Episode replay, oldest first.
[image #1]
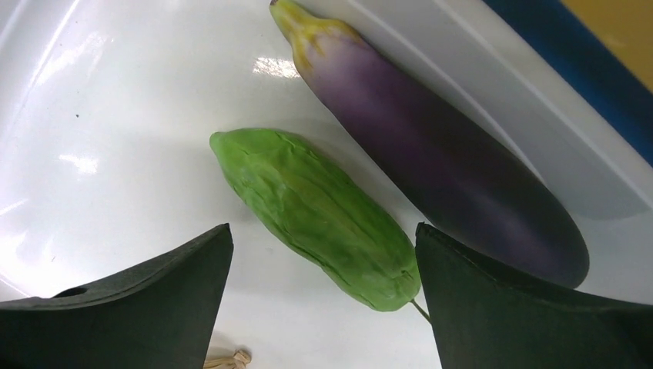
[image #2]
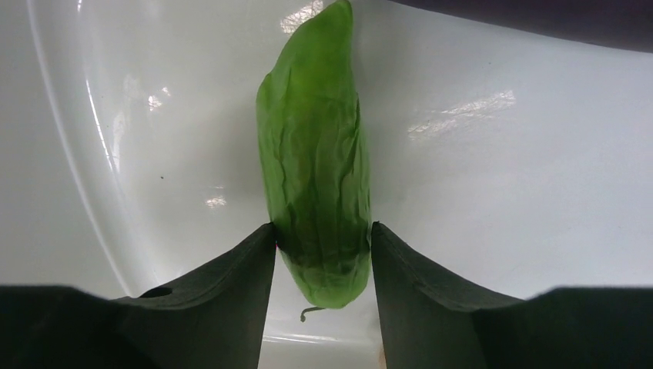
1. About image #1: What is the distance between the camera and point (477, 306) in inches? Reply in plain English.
About 3.5 in.
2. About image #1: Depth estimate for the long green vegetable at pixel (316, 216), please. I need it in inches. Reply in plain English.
Close to 5.9 in.
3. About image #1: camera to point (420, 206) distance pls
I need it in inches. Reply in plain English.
6.5 in from the camera.
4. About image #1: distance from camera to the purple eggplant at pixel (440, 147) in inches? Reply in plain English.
It's roughly 5.7 in from the lens.
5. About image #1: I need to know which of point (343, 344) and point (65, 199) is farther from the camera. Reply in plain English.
Point (343, 344) is deeper.
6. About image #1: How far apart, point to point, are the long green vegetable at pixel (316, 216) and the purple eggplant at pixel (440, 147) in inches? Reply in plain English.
It's about 2.4 in.
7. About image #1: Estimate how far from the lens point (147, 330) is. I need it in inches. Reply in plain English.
Point (147, 330) sits about 3.1 in away.
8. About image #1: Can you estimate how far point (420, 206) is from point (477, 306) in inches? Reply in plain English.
Around 3.1 in, point to point.
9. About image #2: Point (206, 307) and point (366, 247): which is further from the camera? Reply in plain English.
Looks like point (366, 247).
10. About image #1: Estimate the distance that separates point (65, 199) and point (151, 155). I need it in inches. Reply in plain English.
2.3 in or so.
